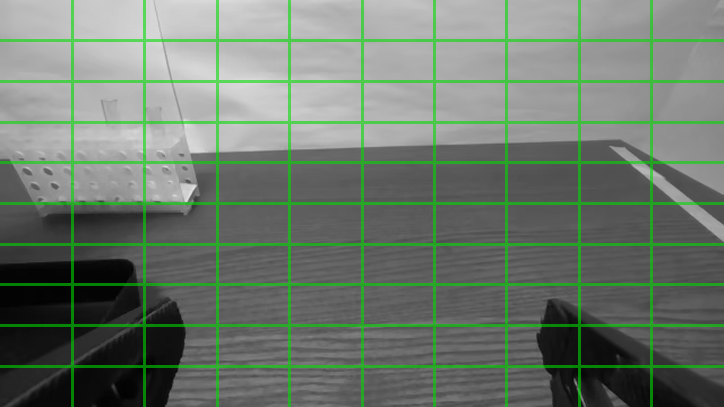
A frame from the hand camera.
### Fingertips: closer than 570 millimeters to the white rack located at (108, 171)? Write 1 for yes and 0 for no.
1

